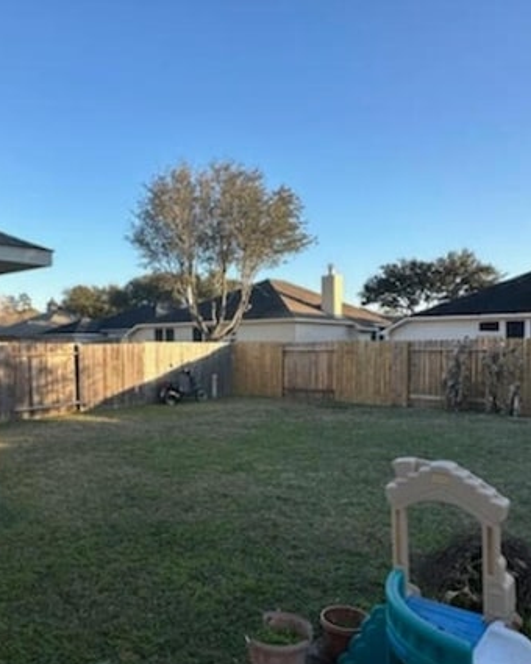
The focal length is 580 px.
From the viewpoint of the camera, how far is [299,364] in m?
15.3

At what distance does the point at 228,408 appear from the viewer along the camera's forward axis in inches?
511

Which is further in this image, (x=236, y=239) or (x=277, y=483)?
(x=236, y=239)

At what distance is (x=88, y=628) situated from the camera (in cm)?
281

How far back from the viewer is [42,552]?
3909mm

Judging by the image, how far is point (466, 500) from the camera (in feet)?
7.18

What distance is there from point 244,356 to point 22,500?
445 inches

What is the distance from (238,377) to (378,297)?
19.5 meters

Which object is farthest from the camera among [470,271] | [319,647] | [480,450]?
[470,271]

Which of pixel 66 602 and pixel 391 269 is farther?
pixel 391 269

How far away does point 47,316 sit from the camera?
38028 mm

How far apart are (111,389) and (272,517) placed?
9434 mm

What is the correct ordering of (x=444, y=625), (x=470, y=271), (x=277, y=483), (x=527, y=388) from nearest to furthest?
1. (x=444, y=625)
2. (x=277, y=483)
3. (x=527, y=388)
4. (x=470, y=271)

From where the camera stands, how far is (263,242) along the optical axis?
873 inches

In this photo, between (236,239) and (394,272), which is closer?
(236,239)

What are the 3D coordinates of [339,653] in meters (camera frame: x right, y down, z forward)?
(0.32, 1.40, 2.47)

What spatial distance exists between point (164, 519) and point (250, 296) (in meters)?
21.3

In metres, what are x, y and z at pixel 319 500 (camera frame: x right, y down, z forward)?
(0.48, 1.56, 5.31)

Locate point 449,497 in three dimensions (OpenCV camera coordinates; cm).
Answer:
(69, 64, 225)

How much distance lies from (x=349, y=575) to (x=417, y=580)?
3.29 feet

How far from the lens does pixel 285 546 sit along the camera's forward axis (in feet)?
13.3

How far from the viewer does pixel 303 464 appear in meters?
6.92

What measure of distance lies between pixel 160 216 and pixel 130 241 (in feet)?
6.15
